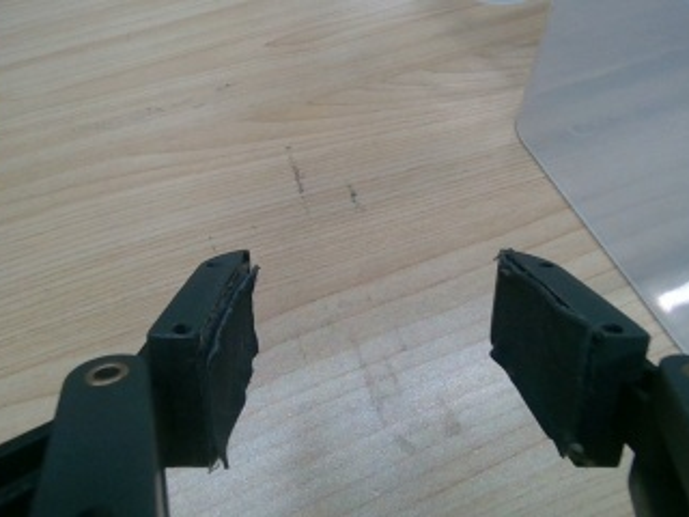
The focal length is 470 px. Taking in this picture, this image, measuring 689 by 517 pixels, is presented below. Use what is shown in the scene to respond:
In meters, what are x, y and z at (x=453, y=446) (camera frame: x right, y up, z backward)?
(0.035, -0.060, -0.150)

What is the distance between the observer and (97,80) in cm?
25.3

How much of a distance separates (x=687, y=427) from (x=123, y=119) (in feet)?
0.833

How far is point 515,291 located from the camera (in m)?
0.096

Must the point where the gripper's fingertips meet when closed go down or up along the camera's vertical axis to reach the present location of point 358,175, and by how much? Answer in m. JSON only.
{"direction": "up", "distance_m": 0.044}

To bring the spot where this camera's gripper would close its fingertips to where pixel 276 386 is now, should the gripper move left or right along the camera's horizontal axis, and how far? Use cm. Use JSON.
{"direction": "left", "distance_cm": 2.9}

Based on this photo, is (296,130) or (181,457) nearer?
(181,457)

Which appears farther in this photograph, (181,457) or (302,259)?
(302,259)

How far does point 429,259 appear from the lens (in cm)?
18.6

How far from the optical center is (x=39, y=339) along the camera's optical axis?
6.91 inches

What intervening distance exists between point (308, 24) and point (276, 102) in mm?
65

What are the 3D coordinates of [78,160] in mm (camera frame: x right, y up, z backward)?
(-130, 48, -223)

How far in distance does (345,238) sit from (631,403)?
0.432 ft

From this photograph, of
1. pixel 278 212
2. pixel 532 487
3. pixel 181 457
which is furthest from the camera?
pixel 278 212

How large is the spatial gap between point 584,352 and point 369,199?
5.41 inches

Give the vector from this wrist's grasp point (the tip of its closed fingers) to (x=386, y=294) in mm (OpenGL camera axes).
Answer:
(11, -6, -65)

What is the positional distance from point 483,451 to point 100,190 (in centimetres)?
19.4

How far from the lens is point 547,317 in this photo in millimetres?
84

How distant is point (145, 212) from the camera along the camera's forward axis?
205mm

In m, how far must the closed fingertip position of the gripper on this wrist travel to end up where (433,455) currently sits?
0.069

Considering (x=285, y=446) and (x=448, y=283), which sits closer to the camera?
(x=285, y=446)

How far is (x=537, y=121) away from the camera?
0.201m

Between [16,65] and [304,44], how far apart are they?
0.558 ft

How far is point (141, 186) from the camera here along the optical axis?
0.213m

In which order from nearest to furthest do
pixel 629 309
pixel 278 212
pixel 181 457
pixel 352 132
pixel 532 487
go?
pixel 181 457 < pixel 532 487 < pixel 629 309 < pixel 278 212 < pixel 352 132

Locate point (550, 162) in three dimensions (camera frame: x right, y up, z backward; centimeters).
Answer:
(8.7, 4.1, -20.0)

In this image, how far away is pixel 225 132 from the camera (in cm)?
22.8
